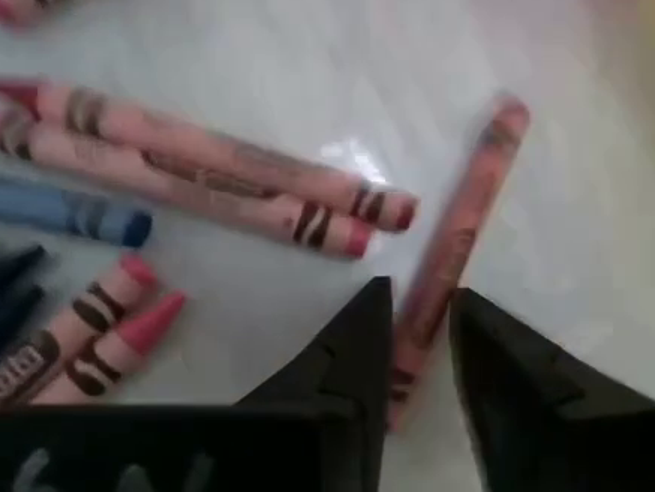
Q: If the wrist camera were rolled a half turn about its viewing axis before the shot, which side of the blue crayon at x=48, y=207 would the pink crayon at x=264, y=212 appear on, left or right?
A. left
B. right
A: A.
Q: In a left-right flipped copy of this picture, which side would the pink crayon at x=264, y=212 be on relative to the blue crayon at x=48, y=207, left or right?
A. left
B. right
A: A.
